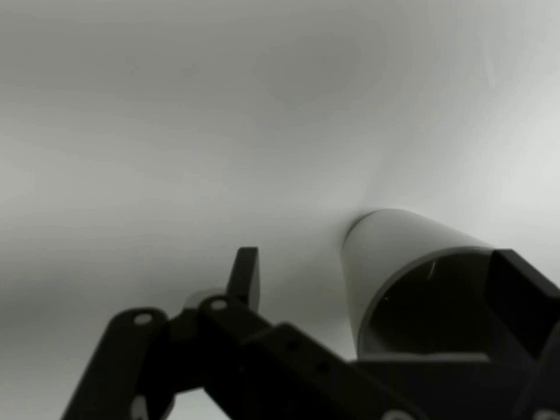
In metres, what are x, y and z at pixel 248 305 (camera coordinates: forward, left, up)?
(0.127, 0.009, -0.028)

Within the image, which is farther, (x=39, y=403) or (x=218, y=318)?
(x=39, y=403)

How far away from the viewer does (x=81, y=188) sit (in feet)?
0.924

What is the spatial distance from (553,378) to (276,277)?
0.715 ft

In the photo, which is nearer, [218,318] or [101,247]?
[218,318]

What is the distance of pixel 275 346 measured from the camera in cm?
9.1

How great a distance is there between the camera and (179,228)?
28.5 cm

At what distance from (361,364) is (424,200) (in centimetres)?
19.9

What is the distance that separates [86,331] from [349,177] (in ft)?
0.686

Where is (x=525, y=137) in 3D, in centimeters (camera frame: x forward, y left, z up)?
(26.5, -15.5, 4.6)

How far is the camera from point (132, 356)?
0.314ft

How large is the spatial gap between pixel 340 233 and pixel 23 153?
0.686 ft

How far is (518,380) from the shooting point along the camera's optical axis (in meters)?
0.088

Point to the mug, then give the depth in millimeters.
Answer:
(387, 239), 224 millimeters

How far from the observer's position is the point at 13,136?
276mm

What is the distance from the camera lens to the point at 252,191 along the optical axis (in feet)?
0.912

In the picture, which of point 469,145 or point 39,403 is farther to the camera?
point 39,403

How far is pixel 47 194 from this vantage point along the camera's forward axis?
283mm
